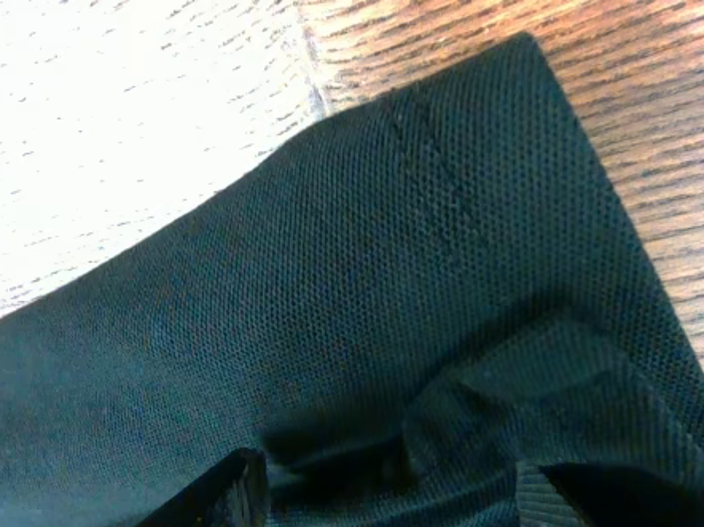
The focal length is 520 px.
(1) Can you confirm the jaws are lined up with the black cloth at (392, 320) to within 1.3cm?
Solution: no
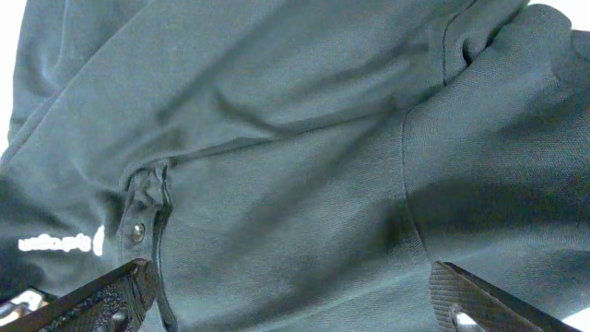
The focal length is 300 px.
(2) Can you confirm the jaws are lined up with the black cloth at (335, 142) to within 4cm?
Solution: yes
